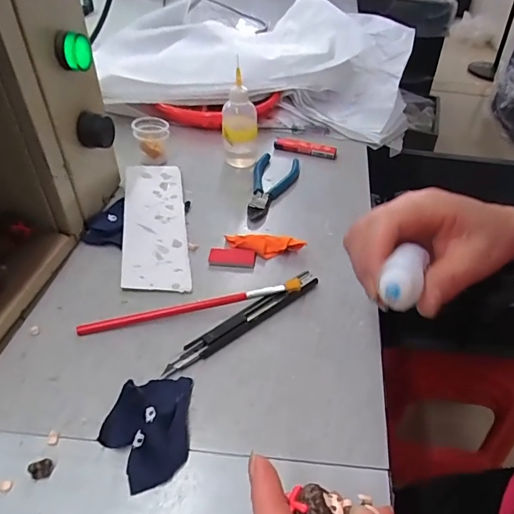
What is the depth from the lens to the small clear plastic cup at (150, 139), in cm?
49.0
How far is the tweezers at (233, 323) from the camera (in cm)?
33.3
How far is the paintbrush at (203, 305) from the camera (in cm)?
33.4
